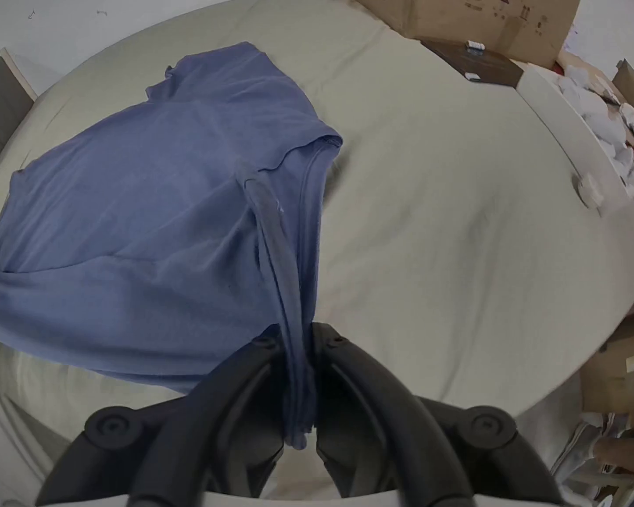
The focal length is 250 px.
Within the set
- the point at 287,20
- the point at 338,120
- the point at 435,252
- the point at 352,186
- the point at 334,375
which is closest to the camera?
the point at 334,375

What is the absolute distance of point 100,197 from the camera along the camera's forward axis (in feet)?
0.671

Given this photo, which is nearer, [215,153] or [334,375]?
[334,375]

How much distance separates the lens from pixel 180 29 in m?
0.432

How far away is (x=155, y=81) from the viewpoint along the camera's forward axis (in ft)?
1.018

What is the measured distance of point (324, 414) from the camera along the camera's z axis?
82 millimetres

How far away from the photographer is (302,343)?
94 millimetres

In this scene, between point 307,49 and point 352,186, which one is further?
point 307,49

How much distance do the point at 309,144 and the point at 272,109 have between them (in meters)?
0.077

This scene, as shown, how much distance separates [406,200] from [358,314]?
0.108 m

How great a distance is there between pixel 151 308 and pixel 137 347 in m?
0.034

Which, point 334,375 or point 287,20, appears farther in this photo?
point 287,20

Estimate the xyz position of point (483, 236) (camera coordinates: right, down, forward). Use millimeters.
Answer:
(152, -11, 197)

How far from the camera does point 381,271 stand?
0.188m

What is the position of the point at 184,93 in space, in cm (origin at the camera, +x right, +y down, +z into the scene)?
(-18.2, -21.8, 26.1)

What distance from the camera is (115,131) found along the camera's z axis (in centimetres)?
23.9

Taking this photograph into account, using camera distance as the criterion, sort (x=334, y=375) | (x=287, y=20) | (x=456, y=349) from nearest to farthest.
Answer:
(x=334, y=375) < (x=456, y=349) < (x=287, y=20)

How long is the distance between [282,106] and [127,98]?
33.5 centimetres

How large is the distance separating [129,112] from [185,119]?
0.400 feet

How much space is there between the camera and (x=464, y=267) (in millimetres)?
187

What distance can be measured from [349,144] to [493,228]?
0.165 m

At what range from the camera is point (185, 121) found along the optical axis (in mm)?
237

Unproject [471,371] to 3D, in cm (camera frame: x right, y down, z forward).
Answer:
(12.0, 9.4, 15.8)
